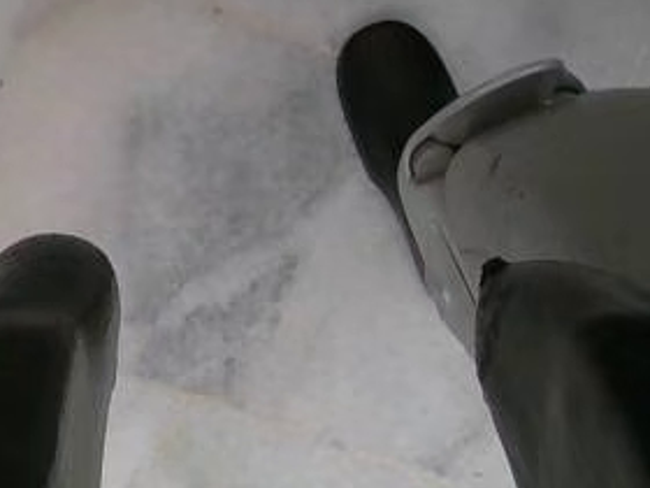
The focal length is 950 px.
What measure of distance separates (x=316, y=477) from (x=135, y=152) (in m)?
0.261

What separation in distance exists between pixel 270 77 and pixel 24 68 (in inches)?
6.56

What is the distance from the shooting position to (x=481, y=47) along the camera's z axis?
62.5 cm

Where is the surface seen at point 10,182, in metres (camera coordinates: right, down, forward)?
(-0.216, -0.042, 0.638)

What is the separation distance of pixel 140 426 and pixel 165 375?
0.043 metres

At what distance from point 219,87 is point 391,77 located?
114 mm

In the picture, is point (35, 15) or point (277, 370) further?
point (277, 370)

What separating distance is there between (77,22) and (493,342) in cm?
56.8

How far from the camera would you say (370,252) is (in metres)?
0.653

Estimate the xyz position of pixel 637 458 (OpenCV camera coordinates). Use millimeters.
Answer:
(22, 15, 72)

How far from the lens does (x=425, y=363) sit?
670 mm

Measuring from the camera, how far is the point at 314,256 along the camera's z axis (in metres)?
0.653

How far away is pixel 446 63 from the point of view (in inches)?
24.69

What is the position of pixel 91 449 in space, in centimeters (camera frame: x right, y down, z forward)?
(-2.1, 1.8, 8.3)

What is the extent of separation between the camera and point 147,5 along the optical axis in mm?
616

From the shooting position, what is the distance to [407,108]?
1.948ft

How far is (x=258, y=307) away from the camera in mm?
660

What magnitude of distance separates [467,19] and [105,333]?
0.563 metres

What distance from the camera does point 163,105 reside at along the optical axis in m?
0.629
